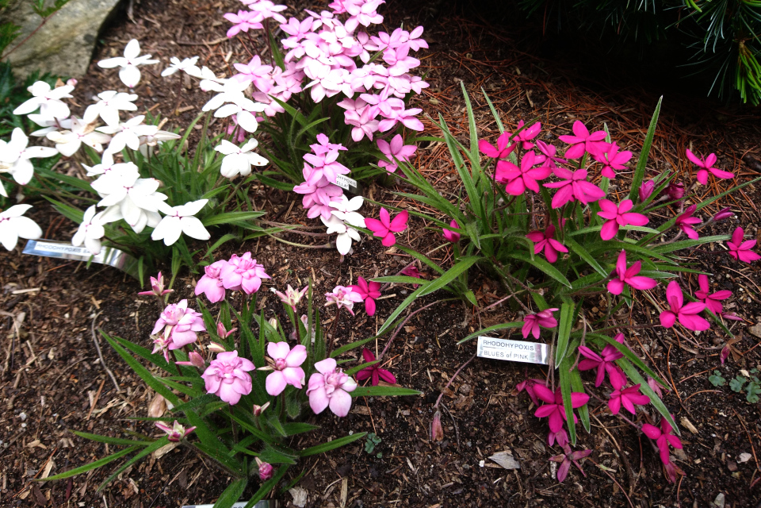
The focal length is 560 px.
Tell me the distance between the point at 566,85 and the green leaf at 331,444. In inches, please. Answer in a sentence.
The segment joining the point at 566,85 and the green leaf at 331,444 has a length of 14.5 in.
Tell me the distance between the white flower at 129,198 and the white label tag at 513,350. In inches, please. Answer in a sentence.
The segment joining the white flower at 129,198 and the white label tag at 513,350 has a length of 9.6 in.
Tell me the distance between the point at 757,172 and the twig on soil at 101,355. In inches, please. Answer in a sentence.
The segment joining the point at 757,172 and the twig on soil at 101,355 has a length of 19.8 in.
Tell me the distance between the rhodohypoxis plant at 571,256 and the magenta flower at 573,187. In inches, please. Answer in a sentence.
The segment joining the rhodohypoxis plant at 571,256 and the magenta flower at 573,187 has a length of 2.5 in.
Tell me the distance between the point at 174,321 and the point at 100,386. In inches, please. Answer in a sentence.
The segment joining the point at 174,321 and the point at 100,386 has a length of 5.3 in.
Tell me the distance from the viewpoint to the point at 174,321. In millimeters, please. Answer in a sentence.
Looking through the camera, the point at 174,321 is about 277 mm away.
